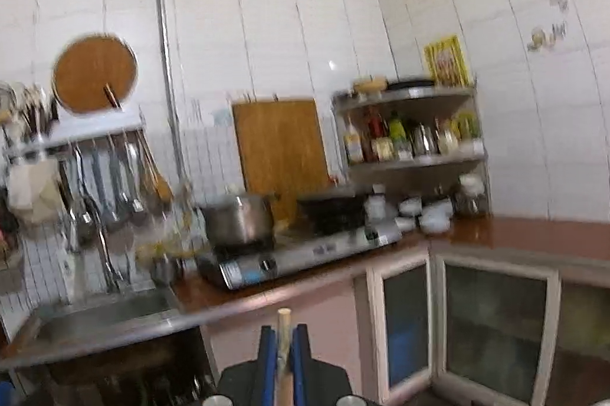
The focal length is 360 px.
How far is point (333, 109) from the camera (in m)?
1.793
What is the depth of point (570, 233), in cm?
105.6
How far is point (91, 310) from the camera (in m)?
1.126
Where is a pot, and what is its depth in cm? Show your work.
Position in the image: (242, 218)
Opposite edges: (205, 228), (271, 212)
Apparent size = sqrt((271 - 205)^2 + (228 - 212)^2) = 68 px
True size: about 23.5 cm
Depth = focal length * true size / apparent size = 360 * 23.5 / 68 = 124.4 cm
